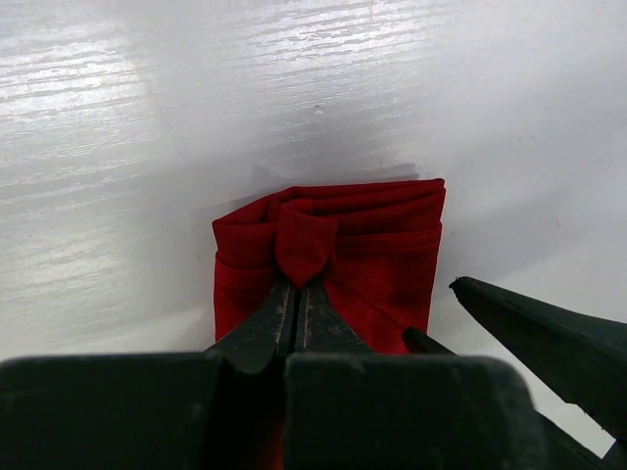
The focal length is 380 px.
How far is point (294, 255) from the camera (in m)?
0.13
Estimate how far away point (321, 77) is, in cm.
12.7
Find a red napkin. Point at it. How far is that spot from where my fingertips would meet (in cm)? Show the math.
Where the fingertips would meet: at (301, 282), depth ≈ 14.9 cm
Red napkin: at (366, 237), depth ≈ 15.0 cm
Forward = object depth - fingertip depth = 15.0 - 14.9 = 0.1 cm
Right of the fingertips ≈ 2.6 cm
Down from the fingertips ≈ -1.7 cm
Distance = √(forward² + right² + down²) = √(0.1² + 2.6² + (-1.7)²) = 3.1 cm
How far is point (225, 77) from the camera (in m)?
0.12
